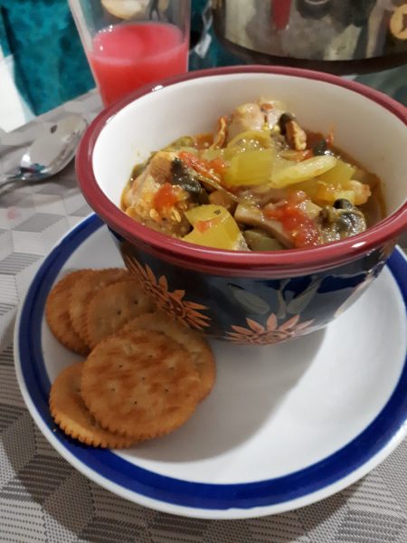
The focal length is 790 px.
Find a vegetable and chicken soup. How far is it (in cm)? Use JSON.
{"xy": [253, 185], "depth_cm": 33.5}
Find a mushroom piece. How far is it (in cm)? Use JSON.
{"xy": [262, 223], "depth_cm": 32.6}
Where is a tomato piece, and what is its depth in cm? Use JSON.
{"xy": [296, 221], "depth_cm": 32.4}
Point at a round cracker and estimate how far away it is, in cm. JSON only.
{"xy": [140, 384], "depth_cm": 31.3}
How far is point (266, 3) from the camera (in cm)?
46.0
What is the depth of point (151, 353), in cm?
32.4
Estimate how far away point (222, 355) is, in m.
0.341
